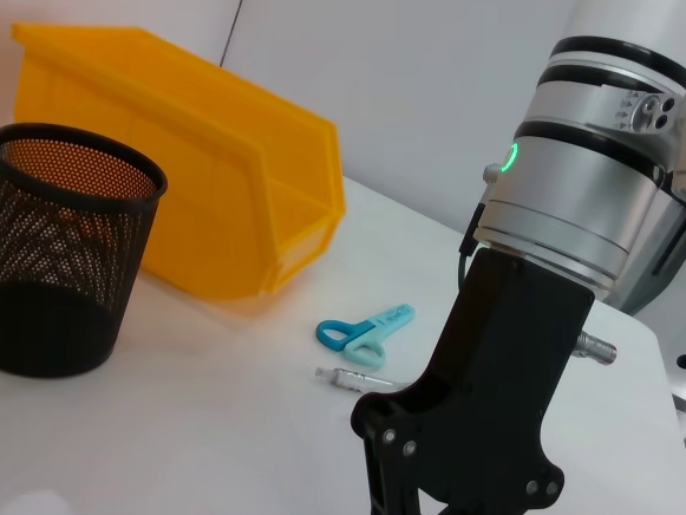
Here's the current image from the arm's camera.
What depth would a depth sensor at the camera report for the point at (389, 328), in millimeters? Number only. 539
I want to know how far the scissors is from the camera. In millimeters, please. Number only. 525
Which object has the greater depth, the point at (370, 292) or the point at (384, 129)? point at (384, 129)
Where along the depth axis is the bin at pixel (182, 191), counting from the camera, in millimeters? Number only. 453
